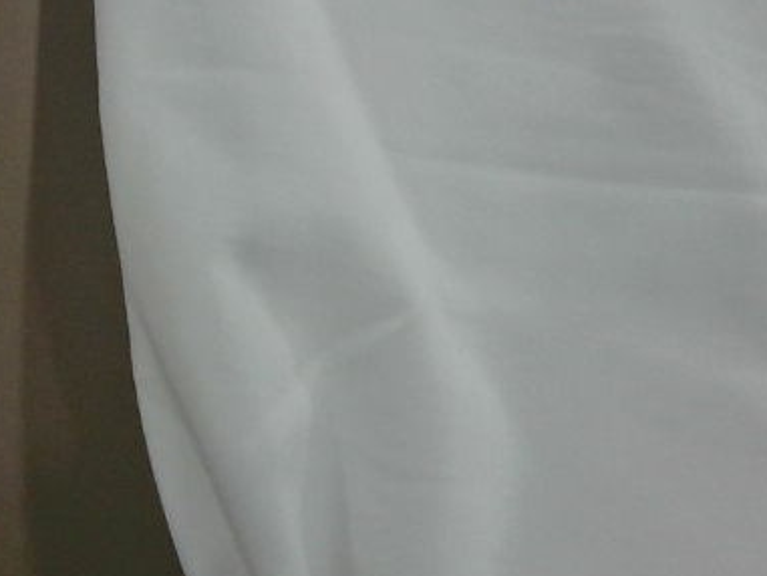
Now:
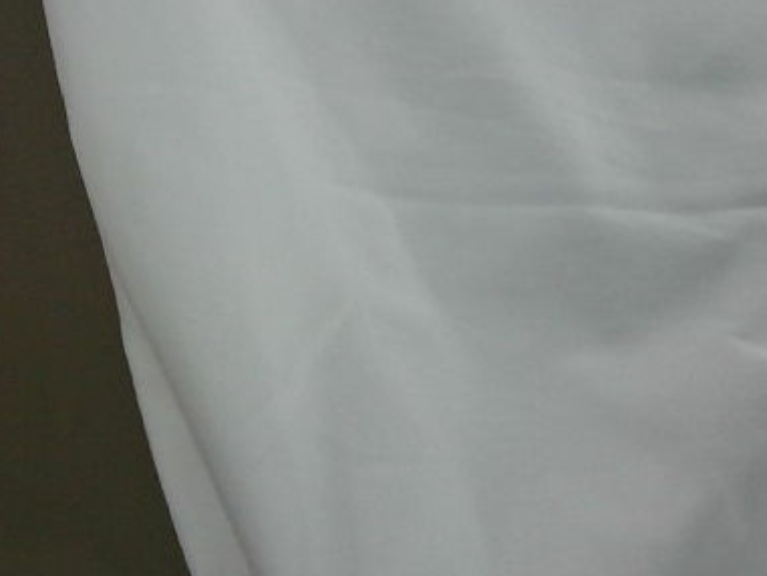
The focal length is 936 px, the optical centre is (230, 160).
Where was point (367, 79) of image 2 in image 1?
[503, 35]
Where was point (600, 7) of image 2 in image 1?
out of view
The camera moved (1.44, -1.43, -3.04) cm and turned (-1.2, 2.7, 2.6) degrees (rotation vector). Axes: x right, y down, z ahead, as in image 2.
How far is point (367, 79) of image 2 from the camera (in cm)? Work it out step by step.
In image 1: (503, 35)
Lens distortion: small
Corrected for the turn = (503, 35) rotated by (1.2, -2.7, -2.6) degrees = (450, 5)
Parallax in x = 450 - 367 = 83 px
Pixels from centre = 450 - 230 = 220 px
Depth = (focal length · move right - pixels from centre · move ahead) / parallax = (936 · 1.44 - 220 · (-3.04)) / 83 = (1347.84 - (-668.8)) / 83 = 2016.64 / 83 = 24.3 cm
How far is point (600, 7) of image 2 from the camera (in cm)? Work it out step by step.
In image 1: out of view, so can't triangulate
Depth ≈ 27.3 cm
